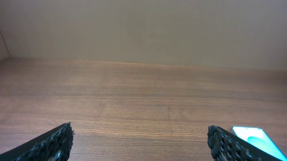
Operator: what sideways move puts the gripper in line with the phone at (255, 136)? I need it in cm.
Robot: 24.0 centimeters to the right
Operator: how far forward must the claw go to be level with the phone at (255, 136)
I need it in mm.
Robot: 154 millimeters
